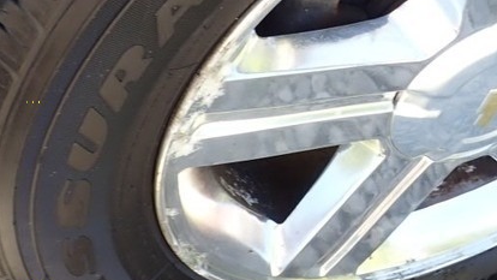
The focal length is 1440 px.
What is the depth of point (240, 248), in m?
1.010
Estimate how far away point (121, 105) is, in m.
0.866
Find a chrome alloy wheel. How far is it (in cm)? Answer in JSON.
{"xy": [474, 57], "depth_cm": 97.6}
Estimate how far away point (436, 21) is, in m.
0.956
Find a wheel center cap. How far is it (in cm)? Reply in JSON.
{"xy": [490, 87], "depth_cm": 100.4}
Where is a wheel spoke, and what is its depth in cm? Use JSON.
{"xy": [285, 130], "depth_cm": 95.5}
